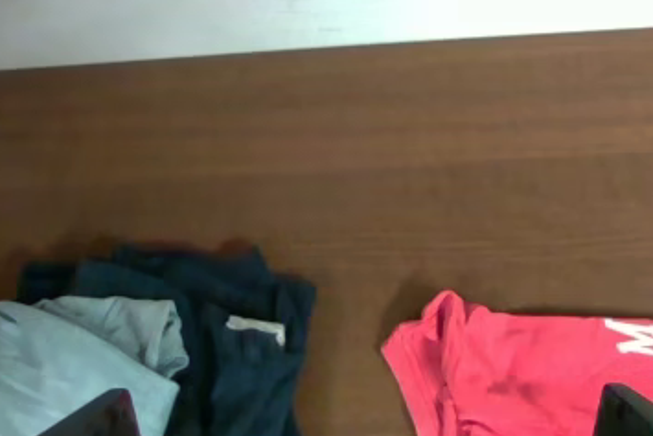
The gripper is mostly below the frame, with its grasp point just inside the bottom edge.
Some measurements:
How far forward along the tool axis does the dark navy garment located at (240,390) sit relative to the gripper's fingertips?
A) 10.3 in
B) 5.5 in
A
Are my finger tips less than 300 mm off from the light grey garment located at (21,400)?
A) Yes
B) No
B
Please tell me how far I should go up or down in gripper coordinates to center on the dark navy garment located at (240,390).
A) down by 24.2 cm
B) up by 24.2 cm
A
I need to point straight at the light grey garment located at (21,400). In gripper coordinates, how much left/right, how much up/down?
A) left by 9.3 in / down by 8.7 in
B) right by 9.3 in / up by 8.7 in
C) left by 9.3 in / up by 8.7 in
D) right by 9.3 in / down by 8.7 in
A
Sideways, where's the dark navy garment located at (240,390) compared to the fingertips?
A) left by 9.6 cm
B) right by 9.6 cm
A
